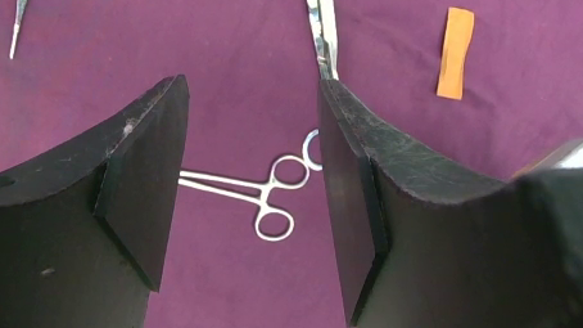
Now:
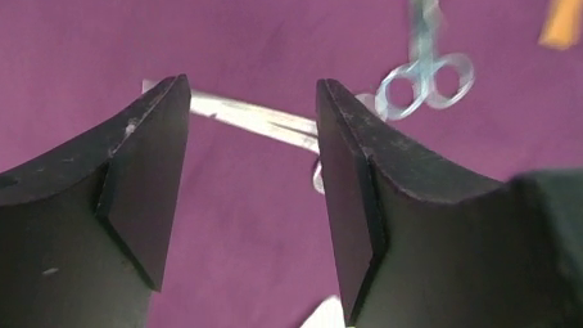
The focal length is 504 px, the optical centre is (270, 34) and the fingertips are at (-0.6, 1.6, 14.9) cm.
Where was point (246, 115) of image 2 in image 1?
[191, 175]
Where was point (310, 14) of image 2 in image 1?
[237, 88]
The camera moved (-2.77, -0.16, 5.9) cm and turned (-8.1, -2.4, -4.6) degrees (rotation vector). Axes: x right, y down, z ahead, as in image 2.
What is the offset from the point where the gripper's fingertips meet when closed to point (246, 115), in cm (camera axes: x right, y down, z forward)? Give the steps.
Same point in image 1: (191, 175)
Lens distortion: small
With the camera's turn undone = (191, 175) rotated by (8.1, 2.4, 4.6) degrees = (207, 94)
Parallax in x = 207 - 246 = -39 px
Pixels from centre = 207 - 270 = -63 px
Depth = (focal length * move right - pixels from centre * move ahead) / parallax = (504 * (-2.77) - (-63) * 5.9) / (-39) = (-1396.08 - (-371.7)) / (-39) = -1024.38 / (-39) = 26.3 cm
Right of the camera = (x - centre x) * depth / focal length = (246 - 270) * 26.3 / 504 = -1.3 cm
Down from the camera = (y - centre y) * depth / focal length = (115 - 34) * 26.3 / 504 = 4.2 cm
Offset = (right, down, depth) - fingertips = (-1.3, 4.2, 26.3) - (-0.6, 1.6, 14.9) = (-0.7, 2.6, 11.4) cm
Between the fingers? no
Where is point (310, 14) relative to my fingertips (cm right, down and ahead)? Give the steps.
Same point in image 1: (237, 88)
Lens distortion: small
With the camera's turn undone = (237, 88) rotated by (8.1, 2.4, 4.6) degrees = (257, 15)
Parallax in x = 257 - 310 = -53 px
Pixels from centre = 257 - 270 = -13 px
Depth = (focal length * move right - pixels from centre * move ahead) / parallax = (504 * (-2.77) - (-13) * 5.9) / (-53) = (-1396.08 - (-76.7)) / (-53) = -1319.38 / (-53) = 24.9 cm
Right of the camera = (x - centre x) * depth / focal length = (310 - 270) * 24.9 / 504 = 2.0 cm
Down from the camera = (y - centre y) * depth / focal length = (14 - 34) * 24.9 / 504 = -1.0 cm
Offset = (right, down, depth) - fingertips = (2.0, -1.0, 24.9) - (-0.6, 1.6, 14.9) = (2.6, -2.6, 10.0) cm
Between the fingers? no
